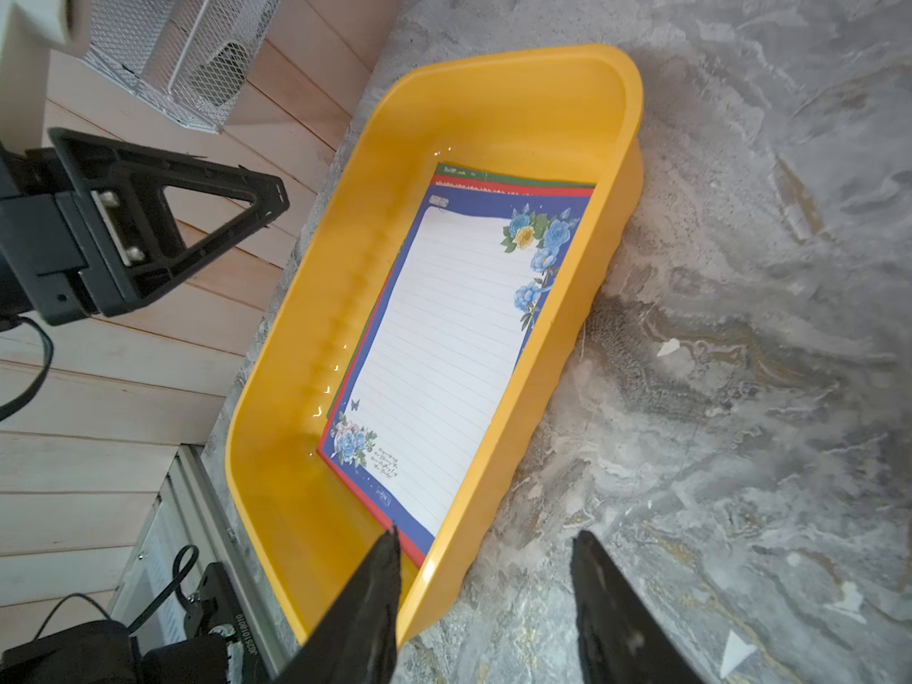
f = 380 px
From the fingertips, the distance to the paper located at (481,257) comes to 23 centimeters.
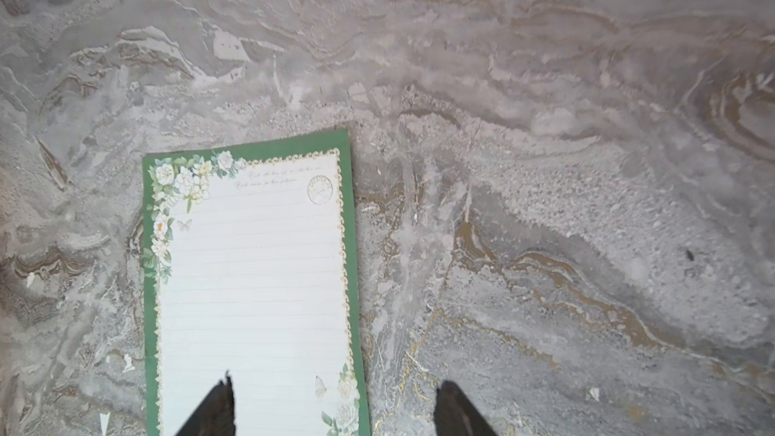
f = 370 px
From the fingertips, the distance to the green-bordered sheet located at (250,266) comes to 18 centimeters.
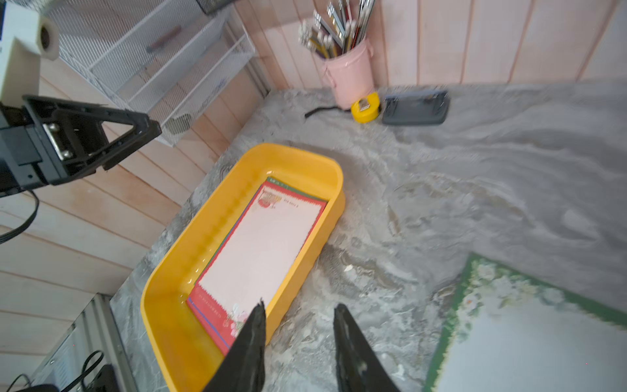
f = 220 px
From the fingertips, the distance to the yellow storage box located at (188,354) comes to 32 centimeters.
